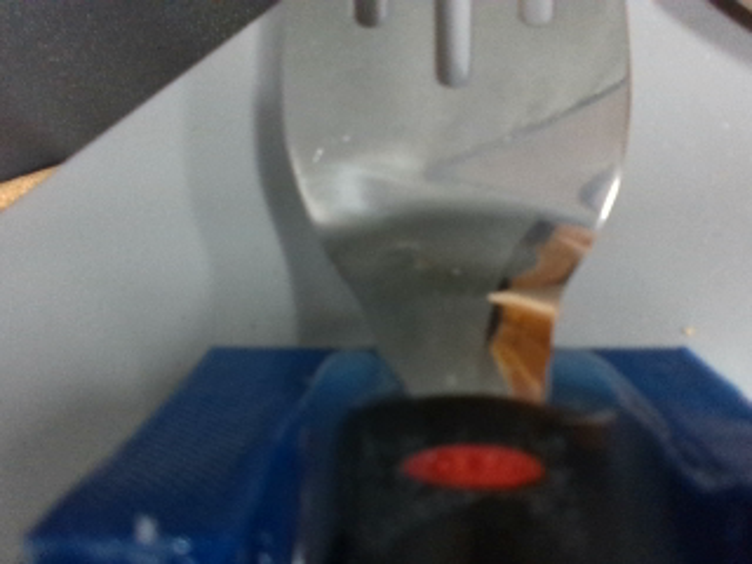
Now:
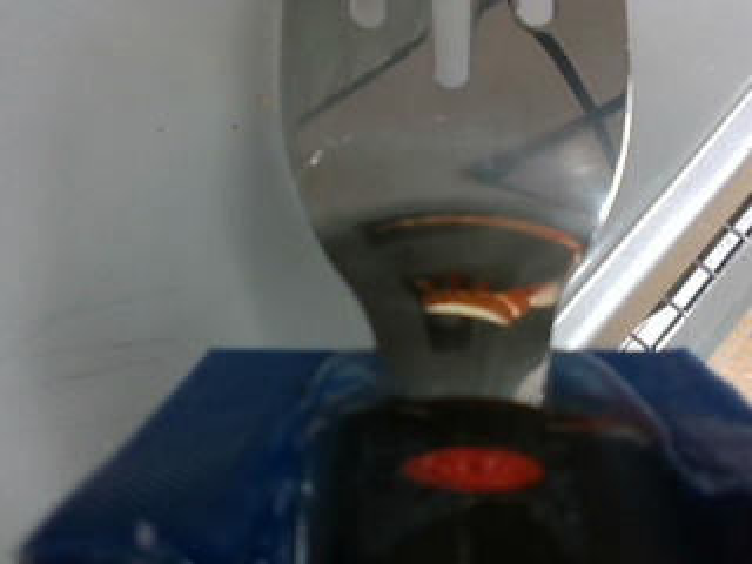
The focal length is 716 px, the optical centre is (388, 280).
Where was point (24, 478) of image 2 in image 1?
out of view
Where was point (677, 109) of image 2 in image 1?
out of view
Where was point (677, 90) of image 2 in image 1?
out of view
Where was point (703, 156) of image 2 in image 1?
out of view
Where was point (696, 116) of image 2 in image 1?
out of view
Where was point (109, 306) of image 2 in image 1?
out of view
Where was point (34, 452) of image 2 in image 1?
out of view
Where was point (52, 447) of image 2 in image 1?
out of view
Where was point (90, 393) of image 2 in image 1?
out of view
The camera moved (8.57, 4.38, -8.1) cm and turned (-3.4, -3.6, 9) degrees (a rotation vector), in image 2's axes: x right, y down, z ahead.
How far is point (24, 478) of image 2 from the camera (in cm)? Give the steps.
Same point in image 1: out of view, so can't triangulate
Estimated depth: about 15.8 cm
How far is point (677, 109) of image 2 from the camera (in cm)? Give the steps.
Same point in image 1: out of view, so can't triangulate
Estimated depth: about 15.7 cm
